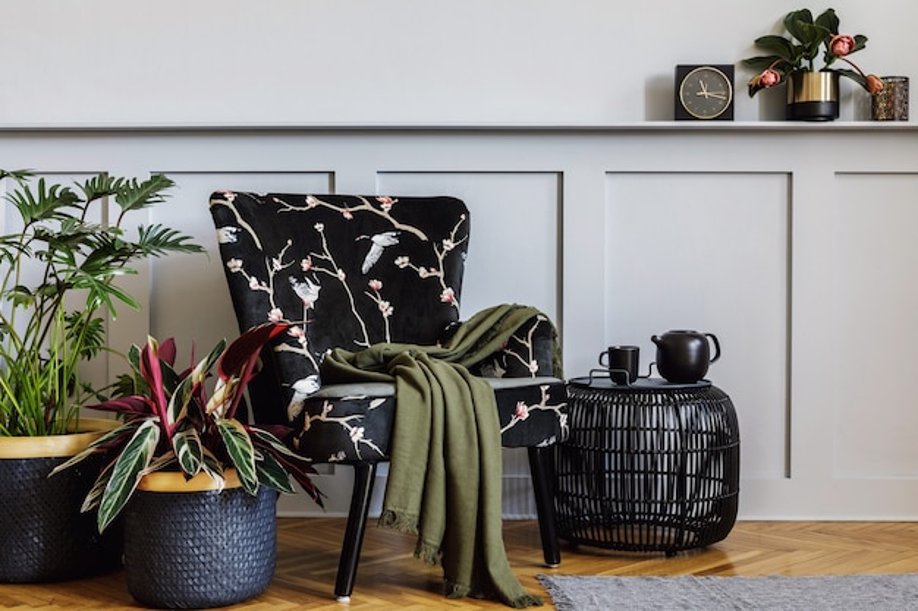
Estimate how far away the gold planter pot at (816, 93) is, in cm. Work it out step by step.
Endpoints: (786, 96), (839, 96)
Physical size ≈ 15.2 cm
Size in the image = 839 − 786 = 53 px
Focal length ≈ 1150 px
Depth = focal length × physical size ÷ size in the image = 1150 × 15.2 ÷ 53 = 329.8 cm
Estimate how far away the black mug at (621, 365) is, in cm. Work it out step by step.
Endpoints: (598, 362), (639, 362)
Physical size ≈ 10.8 cm
Size in the image = 639 − 598 = 41 px
Depth = focal length × physical size ÷ size in the image = 1150 × 10.8 ÷ 41 = 302.9 cm
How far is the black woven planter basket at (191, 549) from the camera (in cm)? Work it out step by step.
Endpoints: (123, 549), (277, 549)
Physical size ≈ 32.4 cm
Size in the image = 277 − 123 = 154 px
Depth = focal length × physical size ÷ size in the image = 1150 × 32.4 ÷ 154 = 241.9 cm
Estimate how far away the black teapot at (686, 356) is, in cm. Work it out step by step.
Endpoints: (655, 356), (720, 356)
Physical size ≈ 16.9 cm
Size in the image = 720 − 655 = 65 px
Depth = focal length × physical size ÷ size in the image = 1150 × 16.9 ÷ 65 = 299.0 cm
